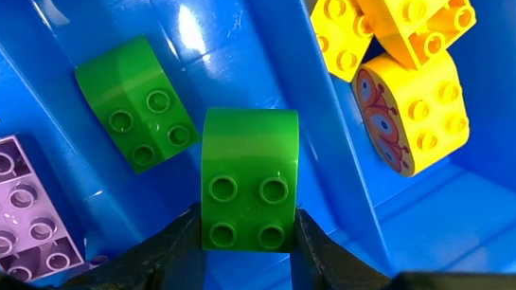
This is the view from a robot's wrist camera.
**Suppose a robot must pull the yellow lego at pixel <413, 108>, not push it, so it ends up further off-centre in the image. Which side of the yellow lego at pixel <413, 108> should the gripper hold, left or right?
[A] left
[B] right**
B

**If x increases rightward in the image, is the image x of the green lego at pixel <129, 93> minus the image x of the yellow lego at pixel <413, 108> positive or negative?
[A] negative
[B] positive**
A

